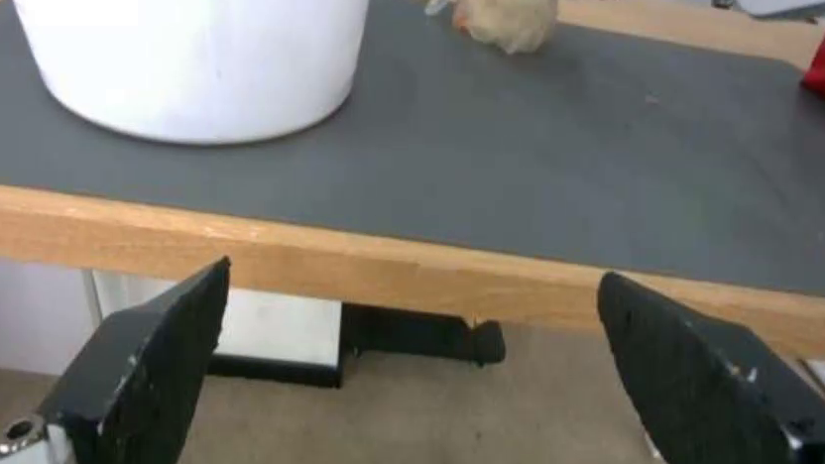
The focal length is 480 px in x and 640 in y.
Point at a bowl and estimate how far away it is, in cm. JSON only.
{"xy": [188, 20], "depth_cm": 22.0}
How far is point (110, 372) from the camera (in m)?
0.08
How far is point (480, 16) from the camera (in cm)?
44.5
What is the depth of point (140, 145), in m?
0.26
